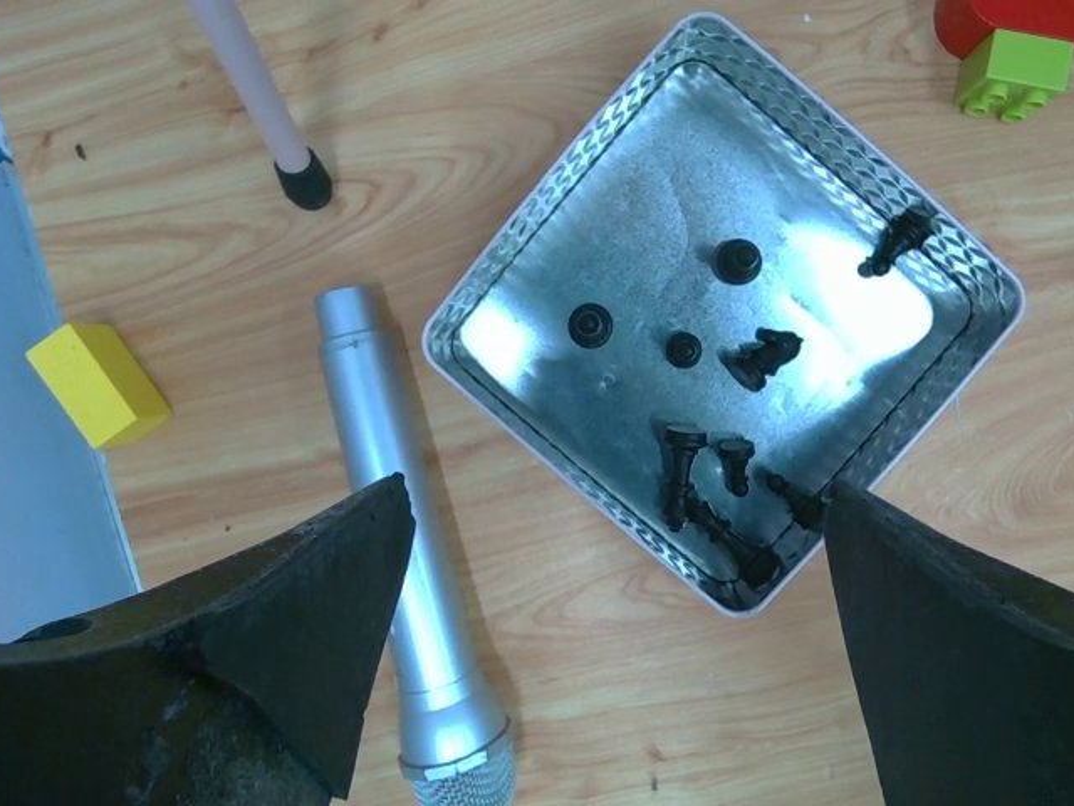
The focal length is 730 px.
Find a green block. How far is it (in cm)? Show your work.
Location: (1012, 76)
Endpoints: (960, 67), (1065, 86)
Size in the image = sqrt((1065 - 960)**2 + (86 - 67)**2) = 107 px
Physical size ~ 4.2 cm
Depth = focal length * physical size / size in the image = 730 * 4.2 / 107 = 28.7 cm
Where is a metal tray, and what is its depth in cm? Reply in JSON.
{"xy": [717, 155], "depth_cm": 31.5}
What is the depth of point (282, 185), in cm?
30.6
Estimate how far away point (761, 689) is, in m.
0.336
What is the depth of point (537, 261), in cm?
32.1
